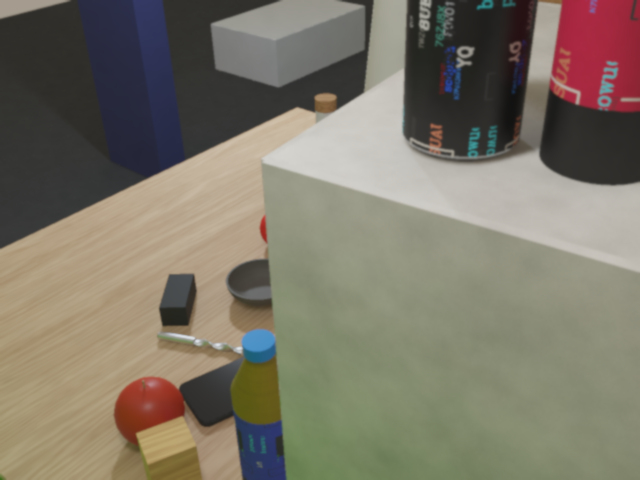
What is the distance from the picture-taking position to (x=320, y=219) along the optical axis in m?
0.390

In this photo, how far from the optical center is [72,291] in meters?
1.026

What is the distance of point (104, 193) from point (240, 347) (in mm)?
2038

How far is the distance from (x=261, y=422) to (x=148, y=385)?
0.168 metres

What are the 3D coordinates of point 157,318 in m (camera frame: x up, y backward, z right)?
(-0.105, -0.969, -0.218)

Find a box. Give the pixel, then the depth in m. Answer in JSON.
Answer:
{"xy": [178, 300], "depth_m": 0.949}

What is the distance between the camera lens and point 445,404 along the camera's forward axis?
1.323ft

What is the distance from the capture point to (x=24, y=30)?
15.201ft

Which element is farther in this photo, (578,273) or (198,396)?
(198,396)

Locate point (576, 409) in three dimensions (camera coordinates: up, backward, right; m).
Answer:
(-0.083, -0.353, 0.125)

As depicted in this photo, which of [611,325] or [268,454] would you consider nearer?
[611,325]

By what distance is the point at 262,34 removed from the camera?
359.9 centimetres

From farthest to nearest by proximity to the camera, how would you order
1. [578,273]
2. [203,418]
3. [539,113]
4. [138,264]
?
[138,264], [203,418], [539,113], [578,273]

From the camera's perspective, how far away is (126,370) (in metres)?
0.886

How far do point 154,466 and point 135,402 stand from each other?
8.7cm

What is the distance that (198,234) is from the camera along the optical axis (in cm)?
114.4

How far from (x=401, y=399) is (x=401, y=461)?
0.053 m

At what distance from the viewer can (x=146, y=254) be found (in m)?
1.100
